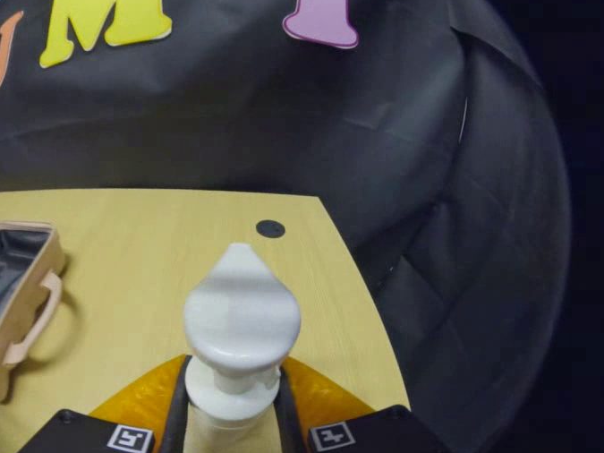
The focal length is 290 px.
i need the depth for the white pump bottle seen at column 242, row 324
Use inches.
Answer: Its depth is about 3.0in.
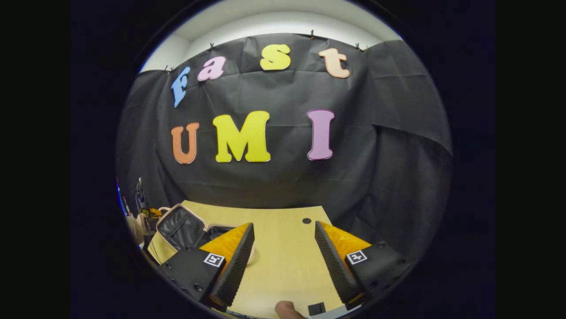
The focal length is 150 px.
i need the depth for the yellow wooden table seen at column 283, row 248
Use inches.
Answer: Its depth is about 24.0in.
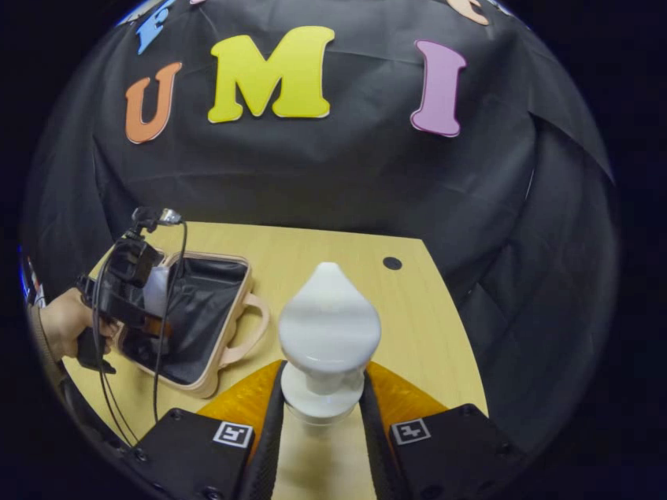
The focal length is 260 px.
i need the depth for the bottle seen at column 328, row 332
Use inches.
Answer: Its depth is about 3.1in.
